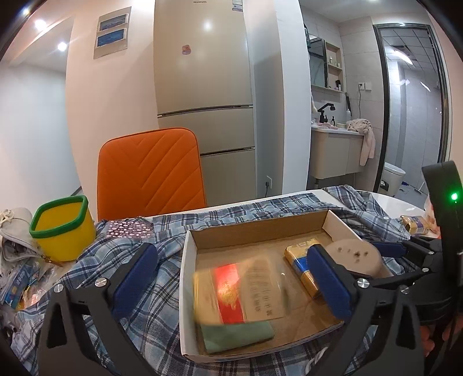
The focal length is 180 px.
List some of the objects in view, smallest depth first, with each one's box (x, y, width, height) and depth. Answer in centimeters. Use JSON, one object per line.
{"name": "green packet", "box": [201, 321, 73, 33], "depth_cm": 13.2}
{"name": "cardboard box tray", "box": [179, 211, 181, 151], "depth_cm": 15.0}
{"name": "gold blue packet", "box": [284, 238, 36, 60], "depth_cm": 22.1}
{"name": "orange chair", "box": [97, 128, 109, 92], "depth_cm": 43.8}
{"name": "beige refrigerator", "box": [154, 0, 102, 206], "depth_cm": 77.7}
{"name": "pink towel", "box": [346, 119, 30, 47], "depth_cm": 123.7}

